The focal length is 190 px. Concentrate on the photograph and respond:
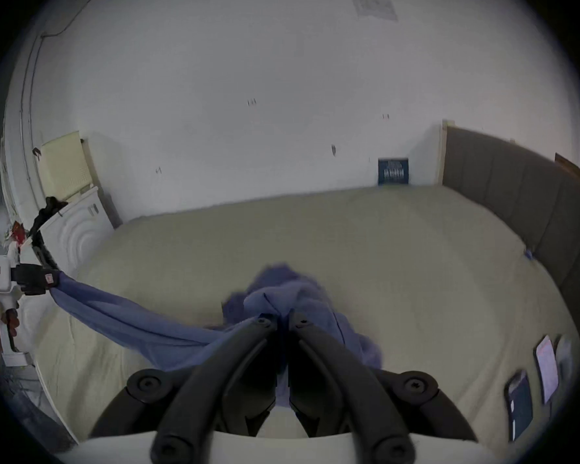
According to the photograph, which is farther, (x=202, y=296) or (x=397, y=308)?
(x=202, y=296)

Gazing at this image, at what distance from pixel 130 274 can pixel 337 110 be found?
1.062 metres

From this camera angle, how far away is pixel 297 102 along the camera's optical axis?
684 millimetres

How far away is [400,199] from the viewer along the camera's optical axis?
2.113ft

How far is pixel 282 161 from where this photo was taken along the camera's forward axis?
32.81 inches

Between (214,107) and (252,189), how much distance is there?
0.459 metres

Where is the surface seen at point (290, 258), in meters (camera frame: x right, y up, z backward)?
(0.001, -0.068, -0.465)

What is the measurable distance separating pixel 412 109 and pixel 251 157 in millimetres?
839

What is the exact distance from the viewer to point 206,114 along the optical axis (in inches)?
27.99

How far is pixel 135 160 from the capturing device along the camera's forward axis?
2.709 feet

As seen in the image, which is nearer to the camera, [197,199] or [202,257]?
[202,257]

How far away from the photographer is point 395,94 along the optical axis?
0.616 metres

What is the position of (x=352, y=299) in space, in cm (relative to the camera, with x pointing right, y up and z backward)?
(12.0, -12.9, -32.8)

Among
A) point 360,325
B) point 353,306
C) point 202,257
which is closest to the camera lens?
point 360,325

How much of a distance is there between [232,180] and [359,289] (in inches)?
31.21

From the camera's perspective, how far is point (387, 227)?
1.662 ft

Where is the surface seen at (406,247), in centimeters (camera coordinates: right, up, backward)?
(29.8, -4.1, -41.4)

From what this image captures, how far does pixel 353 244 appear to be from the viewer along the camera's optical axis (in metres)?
0.471

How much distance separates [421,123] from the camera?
0.666 metres

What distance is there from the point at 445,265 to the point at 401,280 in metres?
0.132

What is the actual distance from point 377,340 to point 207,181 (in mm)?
978

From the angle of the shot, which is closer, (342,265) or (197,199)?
(342,265)

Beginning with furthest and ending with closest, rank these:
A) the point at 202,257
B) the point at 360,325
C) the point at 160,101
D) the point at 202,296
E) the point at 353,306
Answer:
1. the point at 160,101
2. the point at 202,257
3. the point at 202,296
4. the point at 353,306
5. the point at 360,325
